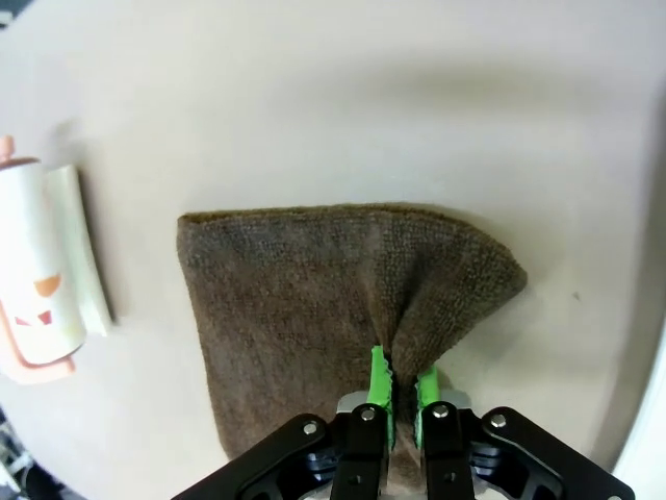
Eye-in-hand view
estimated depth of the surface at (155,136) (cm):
17
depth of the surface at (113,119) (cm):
17
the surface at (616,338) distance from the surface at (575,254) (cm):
4
